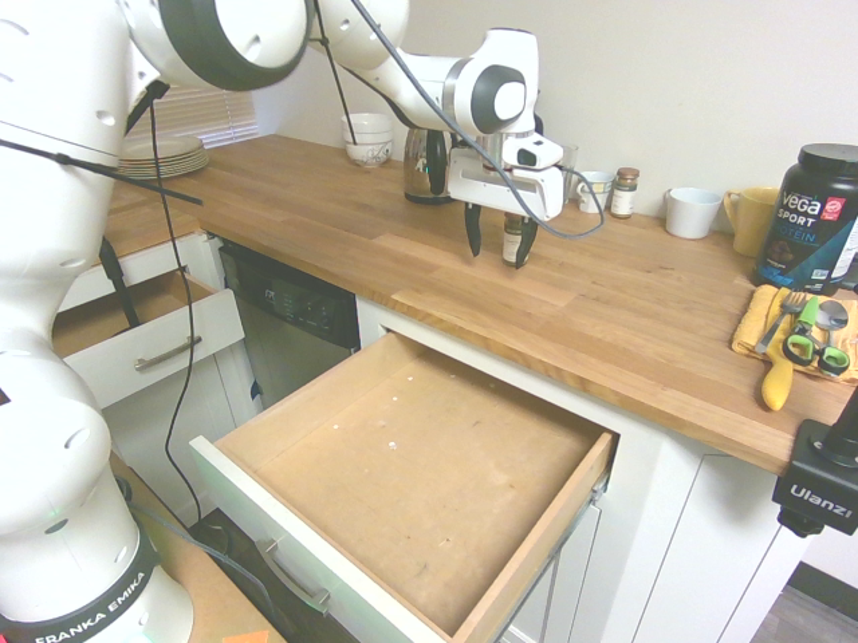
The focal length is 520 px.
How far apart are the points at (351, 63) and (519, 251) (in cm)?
41.8
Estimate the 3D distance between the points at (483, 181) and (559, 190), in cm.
12.5
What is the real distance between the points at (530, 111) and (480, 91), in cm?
13.3
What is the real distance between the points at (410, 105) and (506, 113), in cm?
13.1
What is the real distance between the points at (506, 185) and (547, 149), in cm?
8.3
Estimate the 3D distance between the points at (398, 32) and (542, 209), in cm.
35.9
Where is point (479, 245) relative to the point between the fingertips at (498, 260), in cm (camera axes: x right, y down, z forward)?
-3.1, -2.7, 1.3
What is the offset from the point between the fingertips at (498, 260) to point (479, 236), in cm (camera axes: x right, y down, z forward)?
-3.2, -4.2, 0.3
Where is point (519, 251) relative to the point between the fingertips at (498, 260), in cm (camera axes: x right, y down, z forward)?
2.8, -0.9, -5.0
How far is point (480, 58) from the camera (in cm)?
65.9
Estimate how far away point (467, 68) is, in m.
0.652
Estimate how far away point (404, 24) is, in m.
0.499
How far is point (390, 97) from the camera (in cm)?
69.7
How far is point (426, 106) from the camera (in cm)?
69.3
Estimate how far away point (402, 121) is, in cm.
74.3
